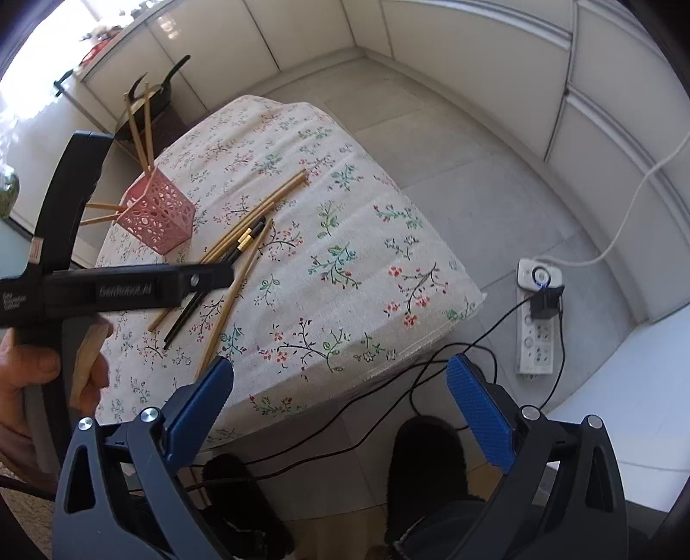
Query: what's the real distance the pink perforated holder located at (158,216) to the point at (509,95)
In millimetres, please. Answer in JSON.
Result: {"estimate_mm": 720}
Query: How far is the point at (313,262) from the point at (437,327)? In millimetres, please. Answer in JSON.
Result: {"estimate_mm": 130}
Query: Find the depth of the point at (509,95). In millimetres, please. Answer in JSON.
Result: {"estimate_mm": 395}
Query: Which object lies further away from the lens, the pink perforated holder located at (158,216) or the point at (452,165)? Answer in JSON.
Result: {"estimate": "point at (452,165)"}
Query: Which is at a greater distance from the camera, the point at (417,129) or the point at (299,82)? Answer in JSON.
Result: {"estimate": "point at (299,82)"}
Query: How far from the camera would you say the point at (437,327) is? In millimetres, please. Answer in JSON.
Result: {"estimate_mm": 204}
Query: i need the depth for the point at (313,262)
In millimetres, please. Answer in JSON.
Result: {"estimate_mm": 256}
